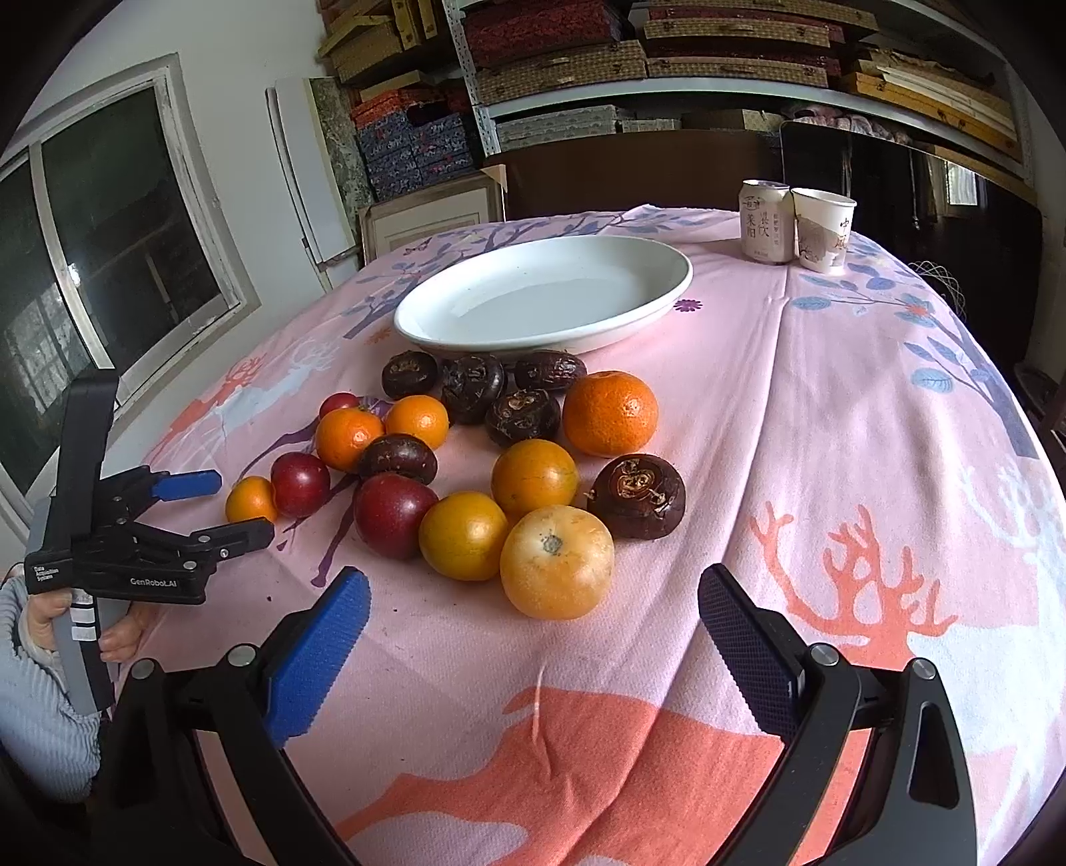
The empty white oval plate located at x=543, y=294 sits 36.7 cm from the camera.
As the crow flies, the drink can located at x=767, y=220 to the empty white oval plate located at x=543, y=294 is 25.6 cm.
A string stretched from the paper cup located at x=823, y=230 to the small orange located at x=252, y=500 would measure 53.0 cm.
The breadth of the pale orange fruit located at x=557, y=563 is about 4.0 cm.
